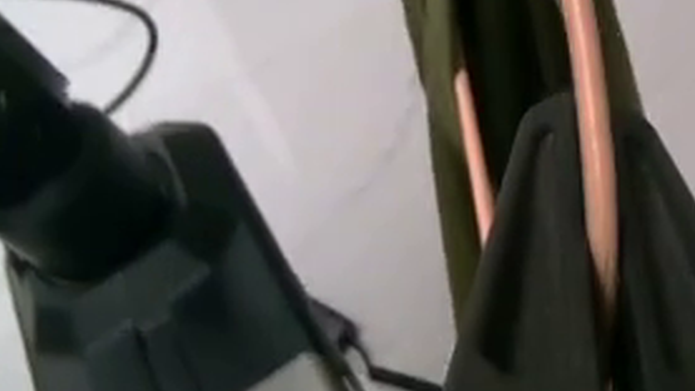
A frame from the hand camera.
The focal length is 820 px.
please estimate depth for the spot at column 43, row 129
A. 0.441 m
B. 0.112 m
C. 0.222 m
A
How far is the spot at column 191, row 184 to the spot at column 43, row 129?
A. 0.069 m
B. 0.046 m
C. 0.104 m
C
How far into the scene is the spot at column 387, row 189, counting from the camera?
A. 2.790 m
B. 1.975 m
C. 1.398 m
C
